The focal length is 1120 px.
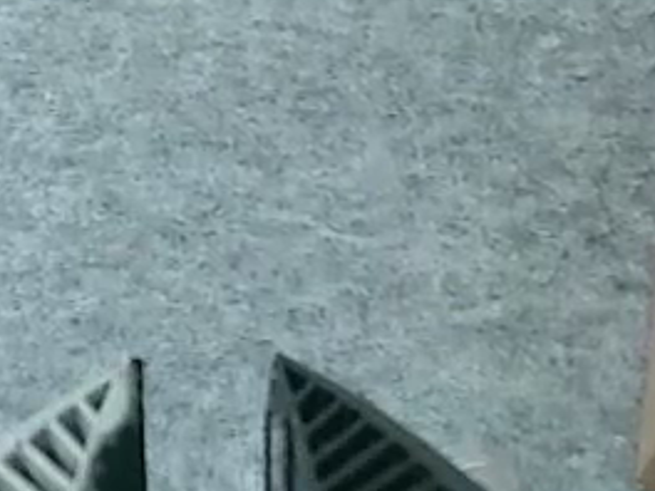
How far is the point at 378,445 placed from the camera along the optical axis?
115 millimetres

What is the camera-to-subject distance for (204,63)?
30.6 centimetres

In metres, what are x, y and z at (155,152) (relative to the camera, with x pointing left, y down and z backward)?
(0.045, -0.024, -0.289)

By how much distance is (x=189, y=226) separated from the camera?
276mm

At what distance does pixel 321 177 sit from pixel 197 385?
67 mm

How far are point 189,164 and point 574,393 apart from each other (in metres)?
0.110

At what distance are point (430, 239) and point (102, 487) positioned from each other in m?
0.177

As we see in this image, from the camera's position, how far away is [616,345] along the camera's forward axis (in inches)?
10.41

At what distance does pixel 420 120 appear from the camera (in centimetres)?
29.9

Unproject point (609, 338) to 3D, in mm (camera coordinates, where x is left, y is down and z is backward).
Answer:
(-65, 21, -265)

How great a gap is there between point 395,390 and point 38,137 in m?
0.115

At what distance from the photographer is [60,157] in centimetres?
28.6

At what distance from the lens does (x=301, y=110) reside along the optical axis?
0.299 m

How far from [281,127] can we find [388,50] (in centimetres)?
4.1

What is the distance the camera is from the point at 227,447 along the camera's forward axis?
24.3cm

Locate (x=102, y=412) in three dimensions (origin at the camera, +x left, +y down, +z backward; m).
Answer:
(0.024, 0.018, -0.118)

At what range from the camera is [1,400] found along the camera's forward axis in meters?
0.247

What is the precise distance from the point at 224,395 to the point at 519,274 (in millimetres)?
78
